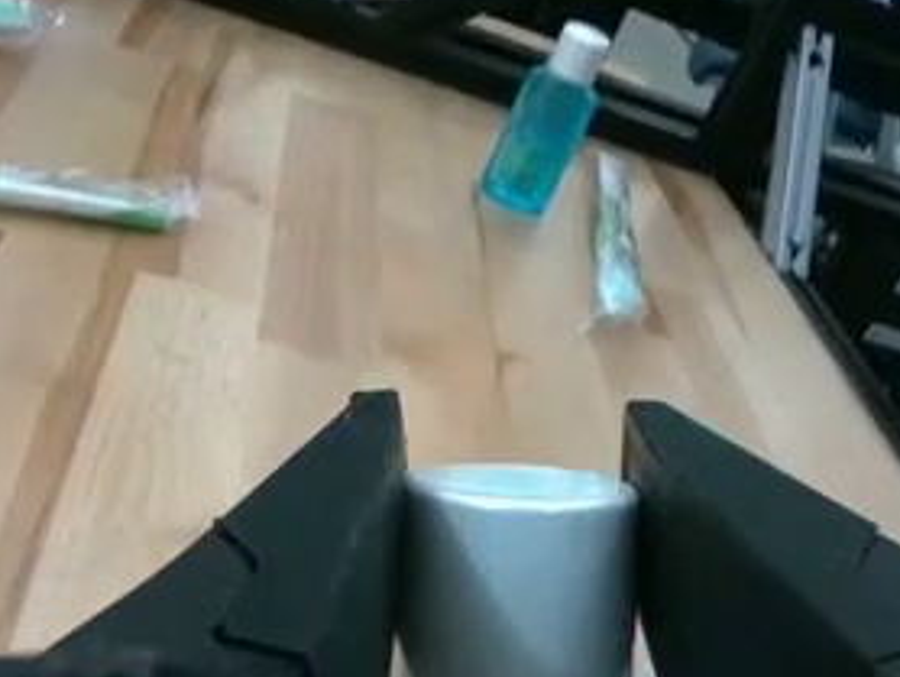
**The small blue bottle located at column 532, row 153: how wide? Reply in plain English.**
Side to side, the width of the small blue bottle located at column 532, row 153 is about 3.6 cm.

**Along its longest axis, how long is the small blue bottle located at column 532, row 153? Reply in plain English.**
Measured end to end, the small blue bottle located at column 532, row 153 is approximately 9.2 cm.

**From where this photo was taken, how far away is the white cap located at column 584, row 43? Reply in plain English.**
From where the picture was taken, the white cap located at column 584, row 43 is about 46.9 cm away.

